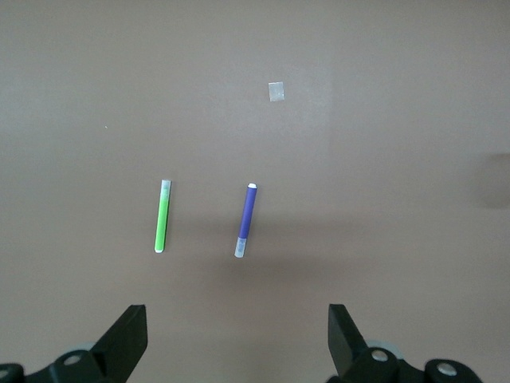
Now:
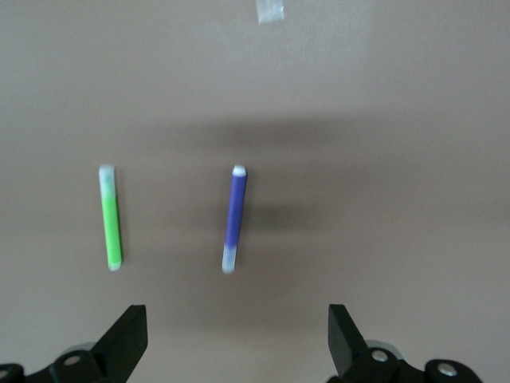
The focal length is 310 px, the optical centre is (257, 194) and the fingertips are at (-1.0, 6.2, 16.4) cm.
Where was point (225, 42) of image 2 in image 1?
[250, 110]
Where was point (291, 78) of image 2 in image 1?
[287, 132]
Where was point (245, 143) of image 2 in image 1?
[257, 170]
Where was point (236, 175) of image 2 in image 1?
[250, 187]
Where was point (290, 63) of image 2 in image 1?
[287, 123]
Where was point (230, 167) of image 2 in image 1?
[247, 185]
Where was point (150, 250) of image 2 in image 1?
[186, 239]
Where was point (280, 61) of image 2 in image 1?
[281, 122]
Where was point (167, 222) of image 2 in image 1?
[201, 221]
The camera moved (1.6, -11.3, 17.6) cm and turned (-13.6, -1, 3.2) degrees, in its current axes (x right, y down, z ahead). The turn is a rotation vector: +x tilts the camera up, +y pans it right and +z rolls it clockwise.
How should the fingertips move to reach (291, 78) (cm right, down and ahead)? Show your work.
In image 1: (287, 132)
Lens distortion: small
Without the rotation = (287, 132) rotated by (13.6, 1, -3.2) degrees = (289, 48)
Shift in y = 48 - 78 = -30 px
Pixels from centre = 48 - 194 = -146 px
Depth = (focal length × move down - pixels from centre × move ahead) / shift = (310 × (-11.3) - (-146) × 17.6) / (-30) = (-3503 - (-2569.6)) / (-30) = -933.4 / (-30) = 31.1 cm
Right of the camera = (x - centre x) × depth / focal length = (291 - 257) × 31.1 / 310 = 3.4 cm
Down from the camera = (y - centre y) × depth / focal length = (78 - 194) × 31.1 / 310 = -11.6 cm
From the fingertips = (right, down, depth) - fingertips = (3.4, -11.6, 31.1) - (-1.0, 6.2, 16.4) = (4.4, -17.8, 14.7) cm
Between the fingers? no
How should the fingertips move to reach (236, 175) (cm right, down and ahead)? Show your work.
In image 1: (250, 187)
Lens distortion: small
Without the rotation = (250, 187) rotated by (13.6, 1, -3.2) degrees = (253, 112)
Shift in y = 112 - 175 = -63 px
Pixels from centre = 112 - 194 = -82 px
Depth = (focal length × move down - pixels from centre × move ahead) / shift = (310 × (-11.3) - (-82) × 17.6) / (-63) = (-3503 - (-1443.2)) / (-63) = -2059.8 / (-63) = 32.7 cm
Right of the camera = (x - centre x) × depth / focal length = (236 - 257) × 32.7 / 310 = -2.2 cm
Down from the camera = (y - centre y) × depth / focal length = (175 - 194) × 32.7 / 310 = -2.0 cm
From the fingertips = (right, down, depth) - fingertips = (-2.2, -2.0, 32.7) - (-1.0, 6.2, 16.4) = (-1.2, -8.2, 16.3) cm
Between the fingers? no
